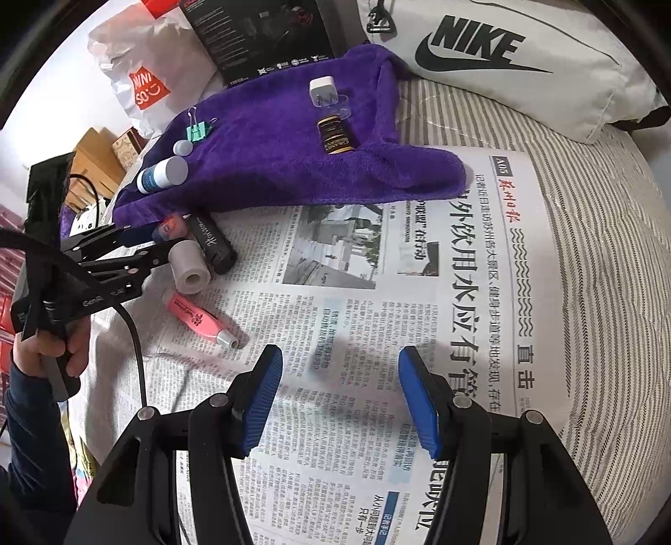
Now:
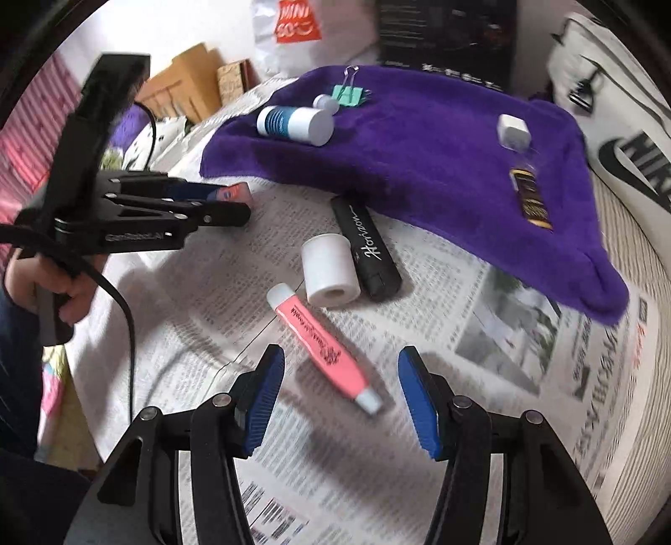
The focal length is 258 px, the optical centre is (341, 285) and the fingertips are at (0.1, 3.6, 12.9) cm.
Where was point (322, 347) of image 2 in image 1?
[192, 317]
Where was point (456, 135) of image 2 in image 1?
[277, 121]
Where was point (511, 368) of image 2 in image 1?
[337, 275]
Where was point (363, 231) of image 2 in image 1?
[205, 230]
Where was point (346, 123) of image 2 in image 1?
[197, 156]
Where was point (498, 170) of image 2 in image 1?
[309, 129]
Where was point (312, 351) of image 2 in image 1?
[188, 322]
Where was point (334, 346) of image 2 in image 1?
[199, 313]
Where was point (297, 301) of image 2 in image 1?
[177, 295]
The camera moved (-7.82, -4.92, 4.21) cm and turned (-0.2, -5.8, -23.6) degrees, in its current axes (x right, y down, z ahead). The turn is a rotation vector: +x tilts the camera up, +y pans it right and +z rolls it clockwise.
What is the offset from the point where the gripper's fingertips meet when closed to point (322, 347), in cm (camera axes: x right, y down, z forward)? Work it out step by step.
In image 1: (192, 317)
Lens distortion: too large to triangulate
Depth: about 12.5 cm
Right of the camera = (x - centre x) * depth / focal length = (322 - 341) * 12.5 / 258 = -0.9 cm
Down from the camera = (y - centre y) * depth / focal length = (347 - 285) * 12.5 / 258 = 3.0 cm
From the fingertips = (right, down, depth) - fingertips = (-0.9, 3.0, 12.5) - (0.1, 3.6, 12.9) = (-1.0, -0.6, -0.4) cm
Between the fingers? yes
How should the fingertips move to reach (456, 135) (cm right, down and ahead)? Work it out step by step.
In image 1: (277, 121)
Lens distortion: too large to triangulate
Depth: about 19.9 cm
Right of the camera: about 11.0 cm
Down from the camera: about -14.3 cm
From the fingertips = (right, down, depth) - fingertips = (11.0, -14.3, 19.9) - (0.1, 3.6, 12.9) = (10.9, -17.9, 7.0) cm
Between the fingers? no
